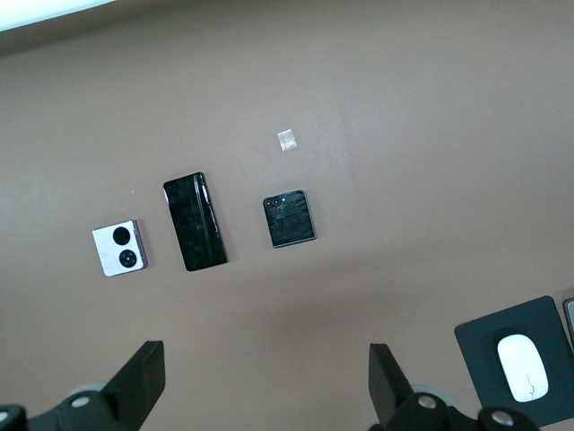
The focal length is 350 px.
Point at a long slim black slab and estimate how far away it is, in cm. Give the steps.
Position in the image: (195, 221)
Edges: (182, 177), (208, 267)
Span in pixels = sqrt((208 - 182)^2 + (267 - 177)^2) = 94 px
Physical span ≈ 15.7 cm
Distance from the camera = focal length * physical span / span in pixels = 350 * 15.7 / 94 = 58.5 cm
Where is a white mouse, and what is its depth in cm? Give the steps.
Position in the image: (522, 367)
Edges: (512, 335), (534, 400)
Span in pixels = sqrt((534 - 512)^2 + (400 - 335)^2) = 69 px
Physical span ≈ 10.6 cm
Distance from the camera = focal length * physical span / span in pixels = 350 * 10.6 / 69 = 53.8 cm
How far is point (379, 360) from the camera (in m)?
0.131
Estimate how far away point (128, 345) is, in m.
0.618
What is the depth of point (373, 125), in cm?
55.0
